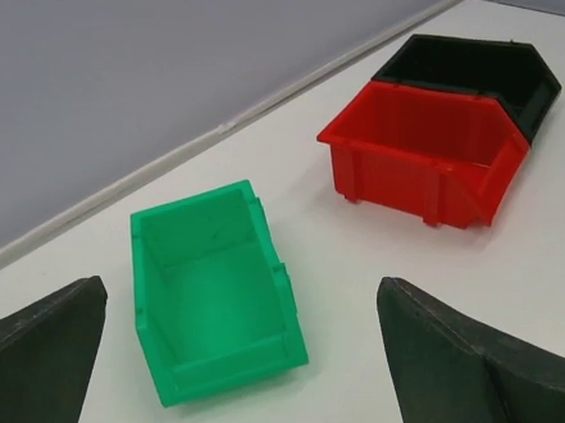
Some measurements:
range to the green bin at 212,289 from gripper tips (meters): 0.345
